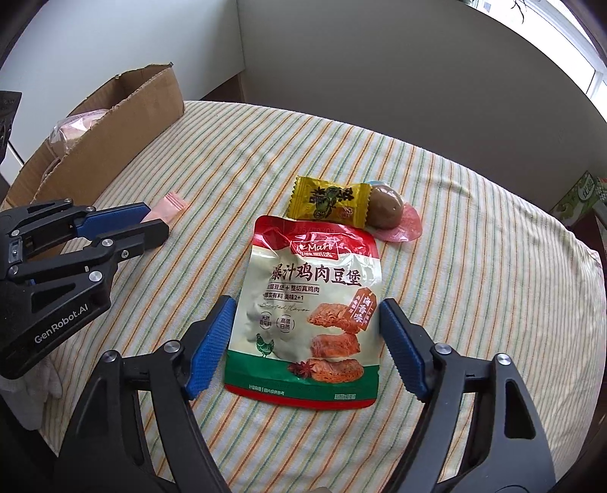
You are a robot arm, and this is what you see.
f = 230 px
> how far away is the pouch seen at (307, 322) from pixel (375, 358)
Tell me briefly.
Looks like 0.039 meters.
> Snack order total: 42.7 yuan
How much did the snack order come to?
42.7 yuan
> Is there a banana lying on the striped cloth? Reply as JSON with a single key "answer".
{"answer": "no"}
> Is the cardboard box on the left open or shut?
Open
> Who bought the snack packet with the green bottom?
I can't tell from the photo who bought it.
